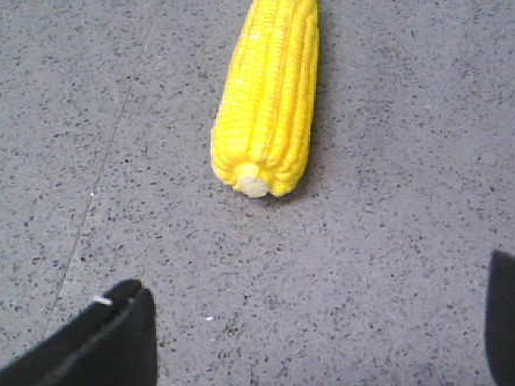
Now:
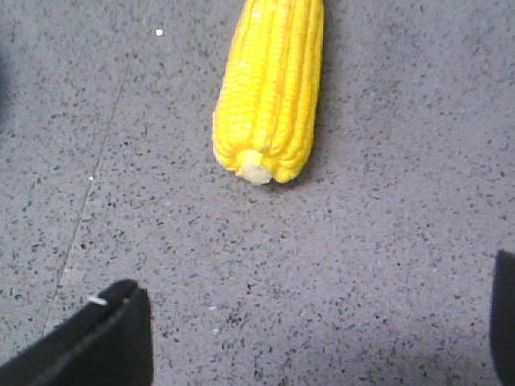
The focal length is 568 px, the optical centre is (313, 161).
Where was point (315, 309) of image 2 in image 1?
[310, 319]
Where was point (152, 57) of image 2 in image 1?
[152, 79]
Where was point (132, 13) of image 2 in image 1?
[134, 38]
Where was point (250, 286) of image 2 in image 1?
[247, 296]
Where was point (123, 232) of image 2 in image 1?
[122, 246]
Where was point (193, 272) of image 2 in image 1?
[191, 283]
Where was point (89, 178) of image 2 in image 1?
[90, 194]
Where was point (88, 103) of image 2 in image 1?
[90, 123]
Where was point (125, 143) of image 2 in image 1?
[126, 161]
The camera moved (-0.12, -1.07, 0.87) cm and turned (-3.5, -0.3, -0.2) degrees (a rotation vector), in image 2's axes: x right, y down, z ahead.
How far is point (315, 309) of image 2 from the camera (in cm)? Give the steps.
Match in image 1: (310, 319)
Lens distortion: small
With the camera's turn undone = (310, 319) rotated by (3.5, 0.3, 0.2) degrees = (313, 282)
Parallax in y = 282 - 309 = -27 px
Pixels from centre = 282 - 161 = 121 px
Depth = (focal length · move down - pixels from centre · move ahead) / parallax = (568 · (-1.07) - 121 · 0.87) / (-27) = (-607.76 - 105.27) / (-27) = -713.03 / (-27) = 26.4 cm
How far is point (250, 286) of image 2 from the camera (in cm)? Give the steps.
Match in image 1: (247, 296)
Lens distortion: small
With the camera's turn undone = (247, 296) rotated by (3.5, 0.3, 0.2) degrees = (250, 260)
Parallax in y = 260 - 286 = -26 px
Pixels from centre = 260 - 161 = 99 px
Depth = (focal length · move down - pixels from centre · move ahead) / parallax = (568 · (-1.07) - 99 · 0.87) / (-26) = (-607.76 - 86.13) / (-26) = -693.89 / (-26) = 26.7 cm
